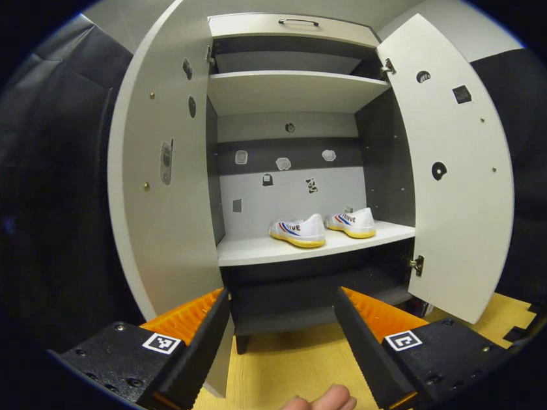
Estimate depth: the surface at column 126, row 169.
The surface at column 126, row 169 sits 12 centimeters from the camera.

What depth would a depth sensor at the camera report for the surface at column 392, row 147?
The depth of the surface at column 392, row 147 is 46 centimeters.

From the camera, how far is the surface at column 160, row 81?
Along the camera's viewing axis, the surface at column 160, row 81 is 15 centimeters out.

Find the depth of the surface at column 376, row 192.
From the lens, the surface at column 376, row 192 is about 58 centimeters away.

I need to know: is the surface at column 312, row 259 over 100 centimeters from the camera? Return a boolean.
False

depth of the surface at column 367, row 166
The depth of the surface at column 367, row 166 is 62 centimeters.

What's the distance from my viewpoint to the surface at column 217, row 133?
The picture puts the surface at column 217, row 133 at a depth of 59 centimeters.

